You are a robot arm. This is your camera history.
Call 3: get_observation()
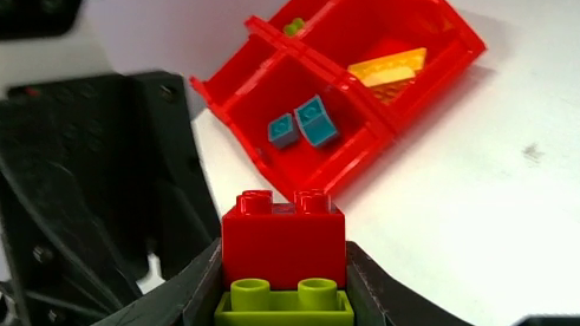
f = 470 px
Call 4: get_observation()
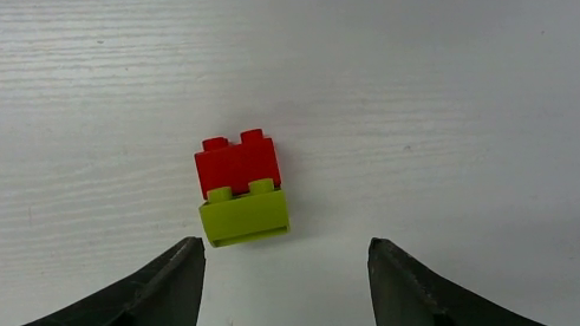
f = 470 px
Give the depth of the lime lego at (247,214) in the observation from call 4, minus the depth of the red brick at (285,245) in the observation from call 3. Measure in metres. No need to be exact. 0.06 m
